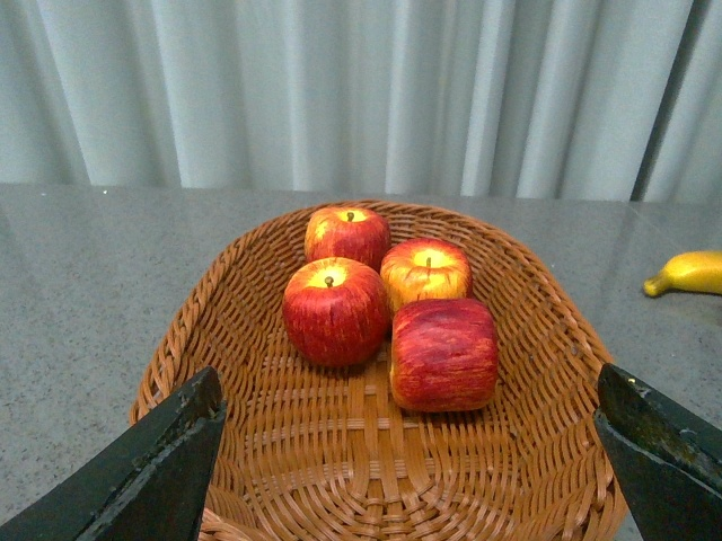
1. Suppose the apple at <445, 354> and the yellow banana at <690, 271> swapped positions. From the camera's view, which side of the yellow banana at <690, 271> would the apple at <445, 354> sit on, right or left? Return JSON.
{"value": "right"}
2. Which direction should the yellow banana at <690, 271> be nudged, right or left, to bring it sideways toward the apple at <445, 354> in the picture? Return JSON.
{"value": "left"}
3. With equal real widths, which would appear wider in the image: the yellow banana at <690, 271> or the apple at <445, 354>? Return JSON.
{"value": "the apple"}
